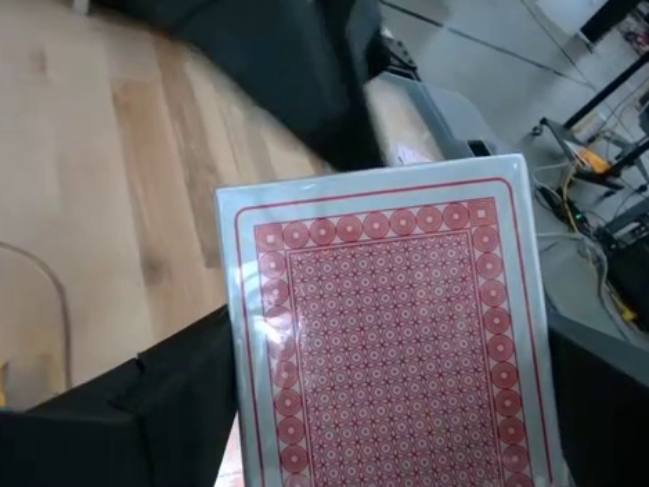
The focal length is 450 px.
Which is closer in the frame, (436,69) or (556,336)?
(556,336)

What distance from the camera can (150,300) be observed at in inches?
11.68

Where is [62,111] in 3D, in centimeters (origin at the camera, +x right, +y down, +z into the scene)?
(-19.8, -10.0, 35.0)

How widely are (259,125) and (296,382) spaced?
397mm

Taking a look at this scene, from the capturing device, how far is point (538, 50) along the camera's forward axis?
4.62 metres

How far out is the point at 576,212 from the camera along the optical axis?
2.90 metres

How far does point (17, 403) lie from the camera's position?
234mm

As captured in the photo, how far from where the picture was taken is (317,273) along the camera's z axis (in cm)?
9.1

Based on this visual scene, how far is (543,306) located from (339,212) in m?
0.05

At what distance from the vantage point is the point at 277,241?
9.2cm

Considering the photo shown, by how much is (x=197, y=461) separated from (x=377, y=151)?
88mm

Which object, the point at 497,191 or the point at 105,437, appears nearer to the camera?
the point at 105,437

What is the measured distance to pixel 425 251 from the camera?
0.09 meters

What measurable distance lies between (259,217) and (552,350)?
6.6 centimetres

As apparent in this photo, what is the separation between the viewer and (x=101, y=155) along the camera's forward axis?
344mm

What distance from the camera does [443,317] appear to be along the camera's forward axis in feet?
0.29

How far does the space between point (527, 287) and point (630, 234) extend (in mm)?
3326

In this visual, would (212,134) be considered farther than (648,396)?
Yes

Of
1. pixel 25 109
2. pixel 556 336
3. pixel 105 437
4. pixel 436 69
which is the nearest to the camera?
pixel 105 437

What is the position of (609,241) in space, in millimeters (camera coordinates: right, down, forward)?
(1869, -14, 2838)

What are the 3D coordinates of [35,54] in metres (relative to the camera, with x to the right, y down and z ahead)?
(-0.230, -0.151, 0.368)

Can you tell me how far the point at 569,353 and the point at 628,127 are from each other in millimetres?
4139

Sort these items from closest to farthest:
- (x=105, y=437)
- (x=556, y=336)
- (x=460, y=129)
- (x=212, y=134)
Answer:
(x=105, y=437), (x=556, y=336), (x=212, y=134), (x=460, y=129)
